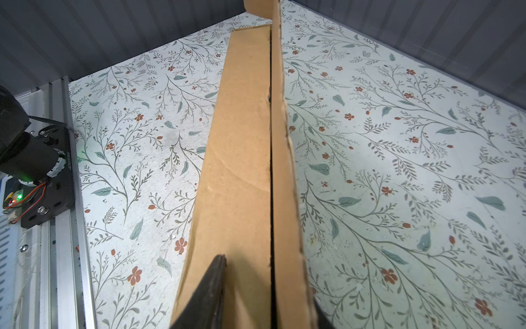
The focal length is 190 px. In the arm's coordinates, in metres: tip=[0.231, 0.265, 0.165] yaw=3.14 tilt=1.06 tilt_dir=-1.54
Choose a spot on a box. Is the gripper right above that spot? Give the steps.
Box: pixel (245, 209)
Spot straight below the gripper: (251, 265)
Gap right in the picture ≈ -0.004 m
Gap up in the picture ≈ 0.029 m
Picture right, in the arm's axes = (cos(yaw), sin(yaw)) = (cos(3.14), sin(3.14)) = (-1.000, 0.002)
Picture up, in the arm's axes = (-sin(yaw), cos(yaw)) = (-0.002, -1.000)
Move = gap right × picture right + gap up × picture up = -0.004 × (-1.000, 0.002) + 0.029 × (-0.002, -1.000) = (0.004, -0.029) m
Target = tip + move = (0.231, 0.265) + (0.004, -0.029) = (0.235, 0.236) m
Distance to move = √(0.004² + (-0.029)²) = 0.029 m
Lined up (within 0.02 m)? 0.029 ≥ 0.02, so no
